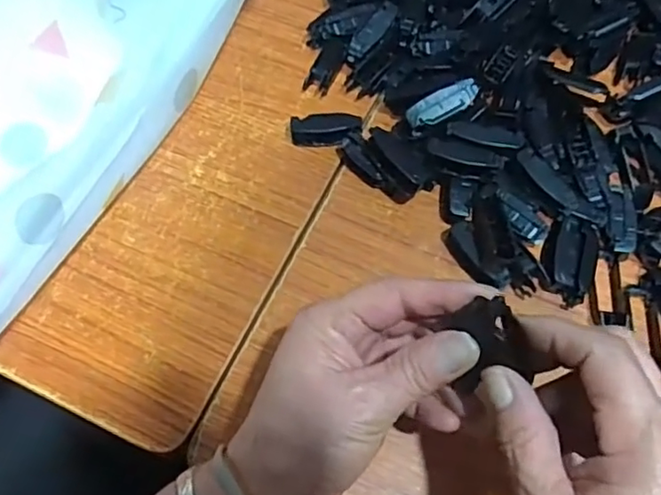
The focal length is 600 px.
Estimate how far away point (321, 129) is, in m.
0.407
